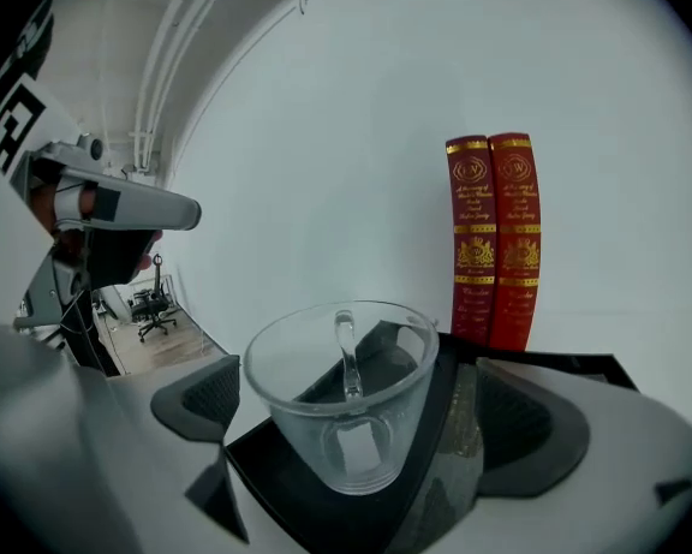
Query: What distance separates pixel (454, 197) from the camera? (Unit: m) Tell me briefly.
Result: The camera sees pixel (454, 197) at a depth of 0.176 m.
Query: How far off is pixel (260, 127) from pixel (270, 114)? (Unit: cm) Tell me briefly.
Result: The 3D distance between pixel (270, 114) and pixel (260, 127) comes to 7.5 cm.
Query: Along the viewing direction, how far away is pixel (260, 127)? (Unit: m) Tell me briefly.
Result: From the viewpoint of this photo, pixel (260, 127) is 0.554 m away.
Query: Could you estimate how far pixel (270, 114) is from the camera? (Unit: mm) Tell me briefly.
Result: From the viewpoint of this photo, pixel (270, 114) is 511 mm away.
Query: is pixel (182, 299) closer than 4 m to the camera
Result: Yes.
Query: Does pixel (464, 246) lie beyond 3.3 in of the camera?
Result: Yes.
